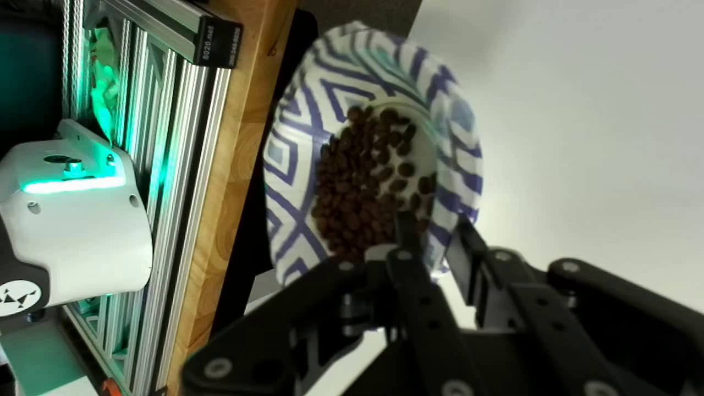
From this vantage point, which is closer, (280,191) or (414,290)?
(414,290)

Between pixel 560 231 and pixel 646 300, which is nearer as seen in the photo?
pixel 646 300

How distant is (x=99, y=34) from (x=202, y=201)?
191 millimetres

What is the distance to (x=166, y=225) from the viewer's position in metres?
0.394

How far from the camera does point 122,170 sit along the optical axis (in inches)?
15.90

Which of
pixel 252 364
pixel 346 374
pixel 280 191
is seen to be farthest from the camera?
pixel 346 374

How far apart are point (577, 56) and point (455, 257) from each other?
11.1 centimetres

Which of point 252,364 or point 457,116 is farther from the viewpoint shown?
point 457,116

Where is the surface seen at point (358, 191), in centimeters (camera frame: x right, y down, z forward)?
(0.2, -0.4, 21.3)

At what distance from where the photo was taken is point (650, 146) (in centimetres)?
17.4

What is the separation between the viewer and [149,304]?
1.457 ft

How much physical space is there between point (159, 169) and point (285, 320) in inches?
13.29

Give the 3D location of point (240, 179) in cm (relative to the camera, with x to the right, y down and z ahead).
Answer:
(-11.2, -2.0, 39.5)

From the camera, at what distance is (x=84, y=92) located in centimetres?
44.8

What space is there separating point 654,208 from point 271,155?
0.186 m

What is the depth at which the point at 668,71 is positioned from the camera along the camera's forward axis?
166mm

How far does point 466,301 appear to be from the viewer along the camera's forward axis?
5.70 inches

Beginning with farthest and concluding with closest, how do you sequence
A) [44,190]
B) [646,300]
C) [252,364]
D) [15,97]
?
1. [15,97]
2. [44,190]
3. [646,300]
4. [252,364]

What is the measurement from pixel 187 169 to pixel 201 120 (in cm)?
5.1

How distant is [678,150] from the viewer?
16.9cm

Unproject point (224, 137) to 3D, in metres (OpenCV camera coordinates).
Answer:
(-0.119, -0.057, 0.371)

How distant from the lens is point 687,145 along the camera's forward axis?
16.7cm

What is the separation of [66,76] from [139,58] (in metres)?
0.167
